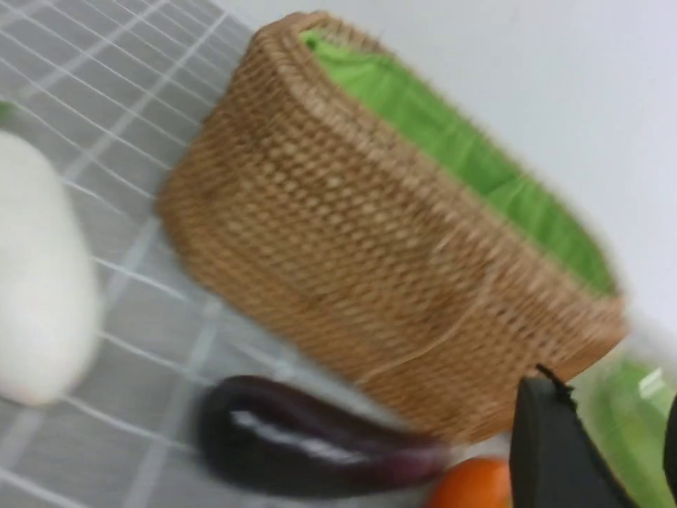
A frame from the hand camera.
Q1. What's the depth of point (166, 202) in this frame in mm? Roughly is fine. Number only.
A1. 355

Q2. Depth of point (49, 93) minus depth of point (192, 242) in mm? Roughly is fine. Number only.
A2. 66

Q3. Say which is nearer to the lens: point (256, 190) or point (159, 123).
A3. point (256, 190)

Q4. depth from camera for point (39, 354)
(in mm) Roughly is fine. Number only.
A4. 239

Q5. Tell me if point (260, 430) is beyond 100 millimetres from the camera. (yes/no)
A5. Yes

